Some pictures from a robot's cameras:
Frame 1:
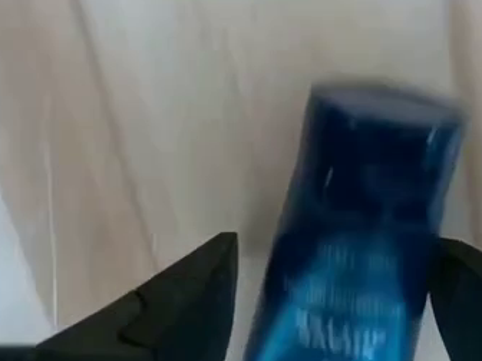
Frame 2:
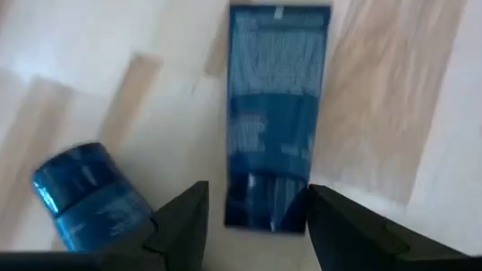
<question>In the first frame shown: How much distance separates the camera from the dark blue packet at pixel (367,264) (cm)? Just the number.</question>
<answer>8.3</answer>
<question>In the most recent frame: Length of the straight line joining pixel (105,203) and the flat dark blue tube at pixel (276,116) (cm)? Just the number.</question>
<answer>6.9</answer>
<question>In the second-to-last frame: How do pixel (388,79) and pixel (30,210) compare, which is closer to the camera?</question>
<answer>pixel (388,79)</answer>
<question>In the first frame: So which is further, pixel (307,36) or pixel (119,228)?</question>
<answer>pixel (119,228)</answer>
